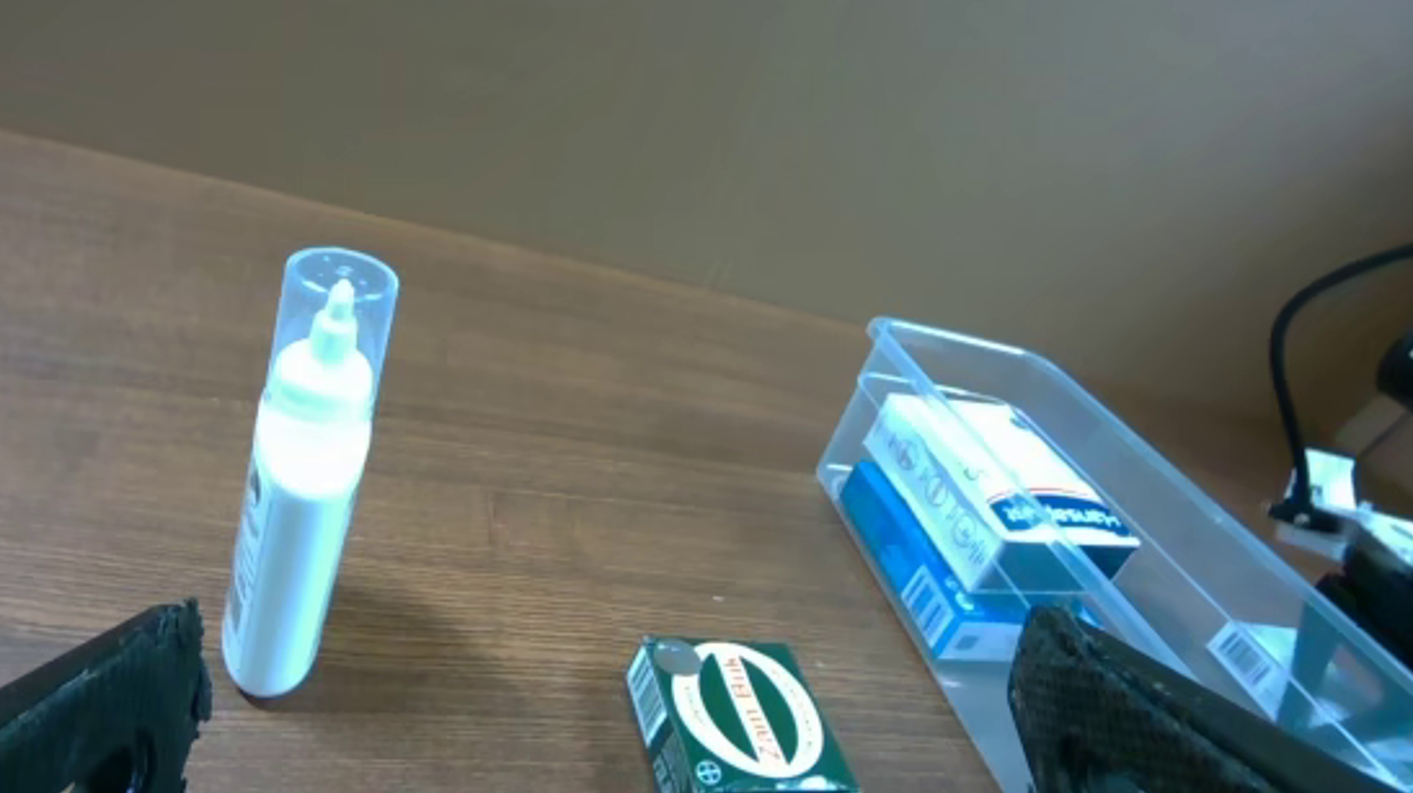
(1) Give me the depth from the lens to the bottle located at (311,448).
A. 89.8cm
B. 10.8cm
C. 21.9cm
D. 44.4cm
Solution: C. 21.9cm
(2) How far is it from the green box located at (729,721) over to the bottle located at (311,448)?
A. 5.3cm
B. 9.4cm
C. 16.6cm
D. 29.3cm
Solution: C. 16.6cm
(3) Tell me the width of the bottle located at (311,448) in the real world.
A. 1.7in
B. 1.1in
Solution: B. 1.1in
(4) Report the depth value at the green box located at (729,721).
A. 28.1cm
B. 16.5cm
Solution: A. 28.1cm
